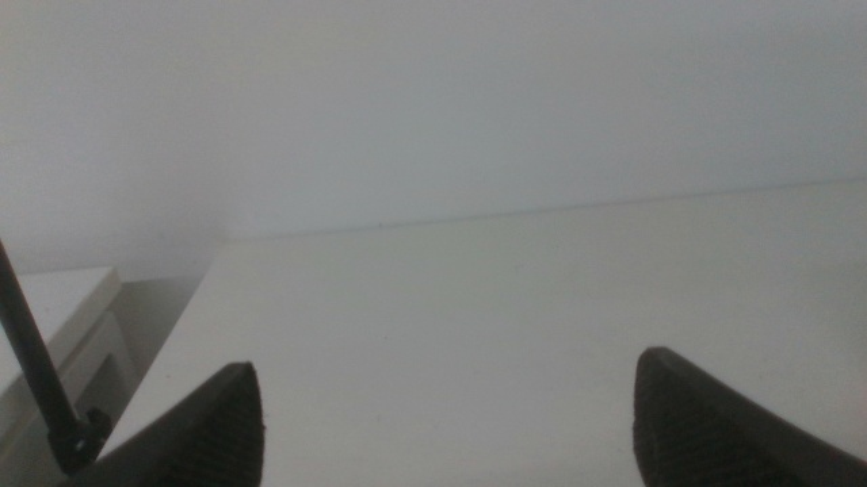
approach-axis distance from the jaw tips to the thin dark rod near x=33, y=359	273 mm
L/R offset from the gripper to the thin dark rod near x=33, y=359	Left 283 mm
